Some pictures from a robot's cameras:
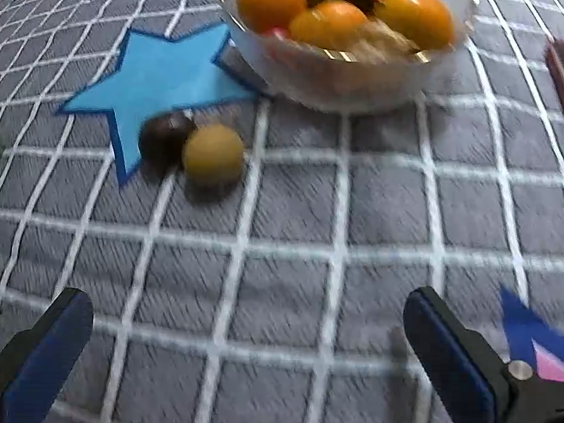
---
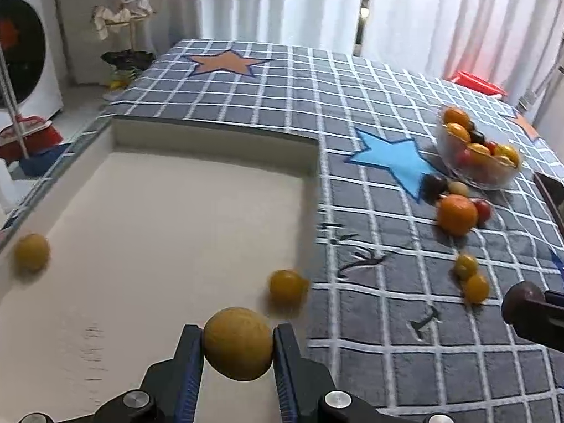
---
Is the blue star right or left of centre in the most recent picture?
Right
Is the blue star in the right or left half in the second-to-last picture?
Left
